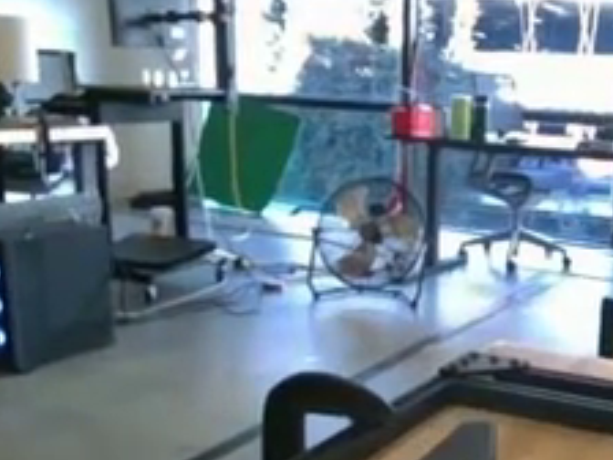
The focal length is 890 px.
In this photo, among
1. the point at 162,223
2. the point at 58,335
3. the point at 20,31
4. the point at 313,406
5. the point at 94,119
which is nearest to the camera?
the point at 313,406

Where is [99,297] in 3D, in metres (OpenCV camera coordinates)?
(-0.792, 0.279, 3.827)

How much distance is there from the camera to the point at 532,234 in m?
4.651

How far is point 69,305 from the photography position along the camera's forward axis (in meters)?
3.705

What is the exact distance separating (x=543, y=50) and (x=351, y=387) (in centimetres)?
404.4

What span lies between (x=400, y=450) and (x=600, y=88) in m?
3.931

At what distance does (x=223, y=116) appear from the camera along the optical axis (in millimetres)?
5452

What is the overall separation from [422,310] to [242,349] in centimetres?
94.5

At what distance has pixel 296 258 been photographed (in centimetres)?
492.3

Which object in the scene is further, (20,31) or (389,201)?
(389,201)

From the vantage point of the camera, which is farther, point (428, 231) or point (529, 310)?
point (428, 231)

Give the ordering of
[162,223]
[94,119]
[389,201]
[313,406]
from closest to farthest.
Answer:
[313,406] < [94,119] < [389,201] < [162,223]

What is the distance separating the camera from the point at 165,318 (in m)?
4.199

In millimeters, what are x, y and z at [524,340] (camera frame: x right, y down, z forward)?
(936, 476, 3737)

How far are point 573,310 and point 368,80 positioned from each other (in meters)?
1.735

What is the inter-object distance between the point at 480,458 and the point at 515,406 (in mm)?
649

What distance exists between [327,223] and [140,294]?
3.397ft

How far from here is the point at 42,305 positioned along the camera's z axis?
11.868 ft

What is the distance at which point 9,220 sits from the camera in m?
3.713

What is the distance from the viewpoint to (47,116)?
13.339 ft

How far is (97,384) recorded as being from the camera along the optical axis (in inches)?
133.75

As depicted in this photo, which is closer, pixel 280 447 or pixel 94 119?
pixel 280 447

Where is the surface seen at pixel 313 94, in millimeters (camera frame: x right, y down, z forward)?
(67, -747, 5163)
